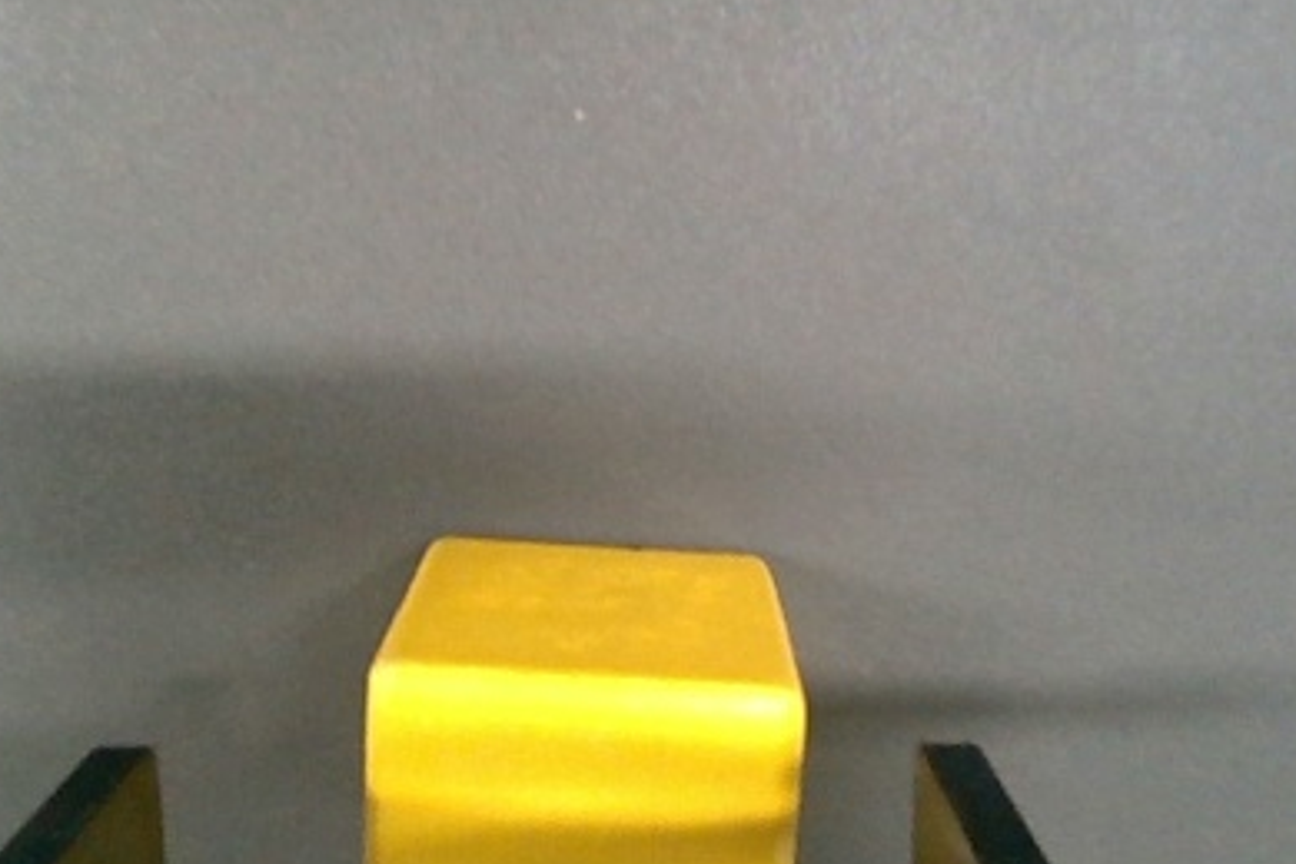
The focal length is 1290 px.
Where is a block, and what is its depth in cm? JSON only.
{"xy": [583, 849], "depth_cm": 14.3}
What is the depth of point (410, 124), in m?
0.181
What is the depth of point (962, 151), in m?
0.181
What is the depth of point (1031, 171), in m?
0.182
